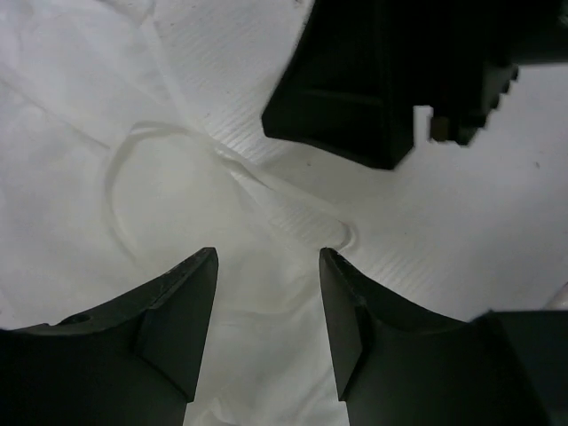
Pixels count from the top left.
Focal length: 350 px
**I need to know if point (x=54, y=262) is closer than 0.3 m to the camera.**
Yes.

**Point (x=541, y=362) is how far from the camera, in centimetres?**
Around 3.1 cm.

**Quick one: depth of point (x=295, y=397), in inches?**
Around 8.0 in.

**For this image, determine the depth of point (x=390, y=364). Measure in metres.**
Around 0.059 m.

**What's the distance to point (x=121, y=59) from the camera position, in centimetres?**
Around 21.5 cm.

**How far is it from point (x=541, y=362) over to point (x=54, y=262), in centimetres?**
Around 22.2 cm.

